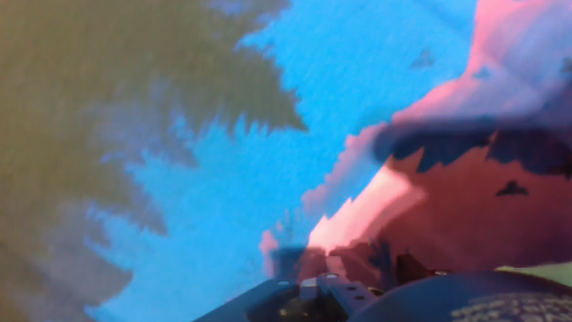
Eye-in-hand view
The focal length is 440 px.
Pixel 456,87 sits 21 cm from the camera.
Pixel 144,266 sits 23 cm from the camera.
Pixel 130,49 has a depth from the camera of 22 cm.
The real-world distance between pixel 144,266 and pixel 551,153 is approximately 21 cm.
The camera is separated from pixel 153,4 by 21 cm.
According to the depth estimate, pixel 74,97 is 22 cm from the camera.
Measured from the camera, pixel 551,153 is 21 cm away.
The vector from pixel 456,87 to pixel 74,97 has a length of 18 cm.
